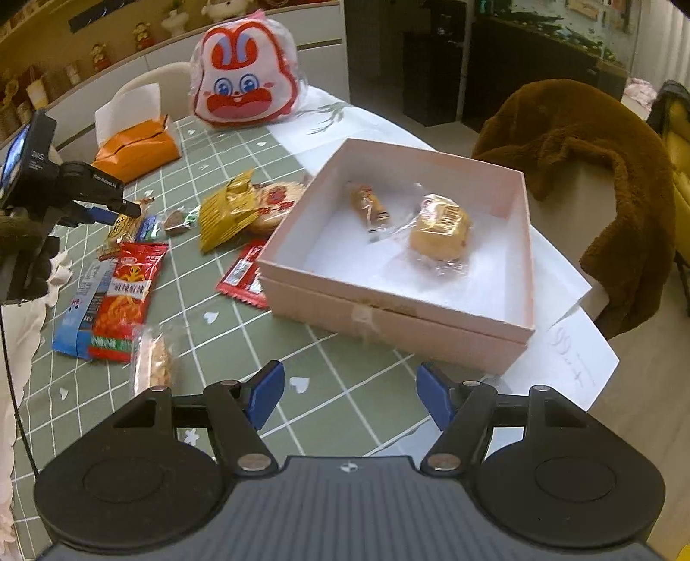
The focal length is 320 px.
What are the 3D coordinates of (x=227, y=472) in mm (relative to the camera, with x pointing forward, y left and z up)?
(53, 23, -35)

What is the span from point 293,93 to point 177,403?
565 millimetres

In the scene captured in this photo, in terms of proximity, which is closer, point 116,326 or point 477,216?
point 116,326

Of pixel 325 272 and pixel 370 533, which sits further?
pixel 325 272

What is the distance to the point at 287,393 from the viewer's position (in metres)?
0.237

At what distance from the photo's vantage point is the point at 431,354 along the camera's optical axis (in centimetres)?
24.1

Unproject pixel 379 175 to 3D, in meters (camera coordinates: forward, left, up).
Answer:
(0.350, -0.035, 0.132)

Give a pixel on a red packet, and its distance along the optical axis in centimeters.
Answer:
(127, 294), 28.8 centimeters

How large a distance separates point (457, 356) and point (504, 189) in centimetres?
19.7

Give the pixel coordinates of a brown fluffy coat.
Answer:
(643,187)

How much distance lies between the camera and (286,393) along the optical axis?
0.237m

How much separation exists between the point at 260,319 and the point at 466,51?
2.423 m

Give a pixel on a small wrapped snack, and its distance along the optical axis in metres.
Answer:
(369, 205), 0.339 metres

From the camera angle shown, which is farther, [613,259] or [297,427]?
[613,259]

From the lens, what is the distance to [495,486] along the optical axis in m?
0.046

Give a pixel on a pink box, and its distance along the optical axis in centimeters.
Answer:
(401, 319), 21.2 centimeters

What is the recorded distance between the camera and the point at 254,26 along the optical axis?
391mm

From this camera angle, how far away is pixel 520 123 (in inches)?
21.70

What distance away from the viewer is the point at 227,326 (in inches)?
10.85

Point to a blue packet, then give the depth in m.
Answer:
[80, 311], 0.276 m

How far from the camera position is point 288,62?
457mm

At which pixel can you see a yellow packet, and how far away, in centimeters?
(227, 212), 32.0 centimeters

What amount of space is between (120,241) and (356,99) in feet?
8.654
